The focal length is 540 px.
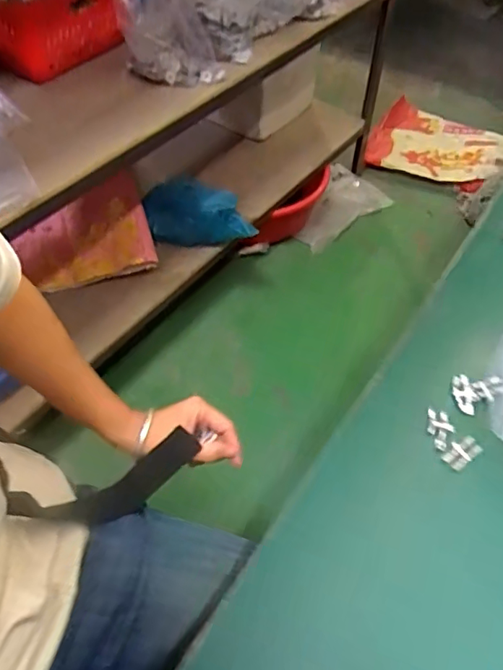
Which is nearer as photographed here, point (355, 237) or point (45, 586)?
point (45, 586)

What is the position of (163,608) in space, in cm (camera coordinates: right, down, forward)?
(-7.6, 23.8, 46.8)

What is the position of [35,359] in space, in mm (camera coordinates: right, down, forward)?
(-192, 22, 478)

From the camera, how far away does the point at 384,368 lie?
45.7 cm

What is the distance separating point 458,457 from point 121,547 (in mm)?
295

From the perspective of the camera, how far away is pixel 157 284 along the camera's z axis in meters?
1.17

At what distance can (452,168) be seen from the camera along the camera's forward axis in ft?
5.80

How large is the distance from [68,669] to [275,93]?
4.218 ft

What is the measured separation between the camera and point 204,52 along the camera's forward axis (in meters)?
0.99

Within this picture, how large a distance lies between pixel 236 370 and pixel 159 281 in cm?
29.3

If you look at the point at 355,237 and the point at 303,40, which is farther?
the point at 355,237

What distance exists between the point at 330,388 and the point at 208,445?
0.81 metres

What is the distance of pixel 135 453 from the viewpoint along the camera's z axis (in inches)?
20.10

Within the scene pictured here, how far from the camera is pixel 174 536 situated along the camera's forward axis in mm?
515

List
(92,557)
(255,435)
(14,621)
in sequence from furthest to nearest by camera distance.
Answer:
(255,435), (92,557), (14,621)

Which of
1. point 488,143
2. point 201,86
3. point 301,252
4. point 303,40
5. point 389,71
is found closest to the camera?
point 201,86

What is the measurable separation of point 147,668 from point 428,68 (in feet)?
7.17

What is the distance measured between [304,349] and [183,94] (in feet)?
2.12

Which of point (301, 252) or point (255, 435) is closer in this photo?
point (255, 435)

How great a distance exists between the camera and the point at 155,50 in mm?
956

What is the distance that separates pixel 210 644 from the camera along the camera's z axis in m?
0.33

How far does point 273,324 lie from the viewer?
53.93 inches

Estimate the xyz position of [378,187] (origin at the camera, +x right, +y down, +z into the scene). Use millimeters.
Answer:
(412, -481, 1749)
